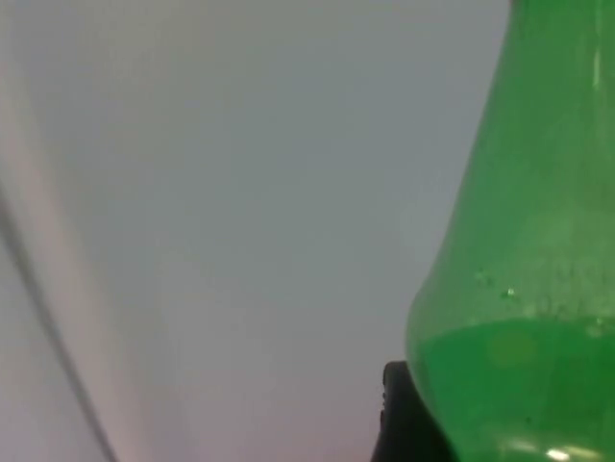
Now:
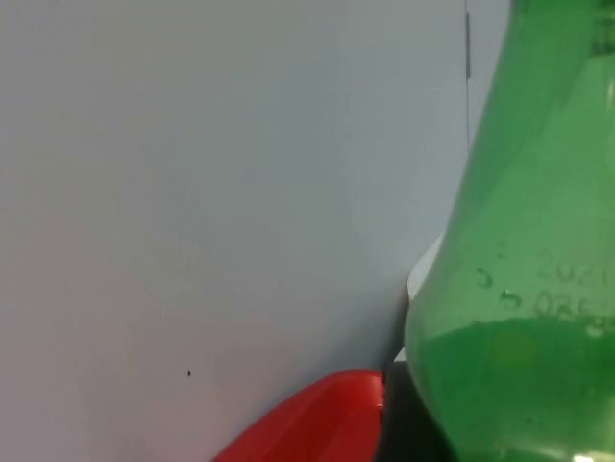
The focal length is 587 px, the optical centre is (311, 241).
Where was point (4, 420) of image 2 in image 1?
out of view
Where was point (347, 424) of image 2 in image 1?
out of view
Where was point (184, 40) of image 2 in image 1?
[349, 335]
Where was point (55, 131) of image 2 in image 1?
[287, 398]
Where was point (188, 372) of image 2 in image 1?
out of view
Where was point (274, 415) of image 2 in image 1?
out of view
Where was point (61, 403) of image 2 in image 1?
out of view
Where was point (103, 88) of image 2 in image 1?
[310, 372]
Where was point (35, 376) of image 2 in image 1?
out of view
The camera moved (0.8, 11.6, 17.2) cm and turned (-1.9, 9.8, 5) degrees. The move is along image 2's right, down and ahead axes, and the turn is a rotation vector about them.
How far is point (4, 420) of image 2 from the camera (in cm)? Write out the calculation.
In image 1: out of view, so can't triangulate
Estimated depth ~ 17.7 cm
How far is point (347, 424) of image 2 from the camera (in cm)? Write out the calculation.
In image 1: out of view, so can't triangulate
Estimated depth ~ 28.8 cm
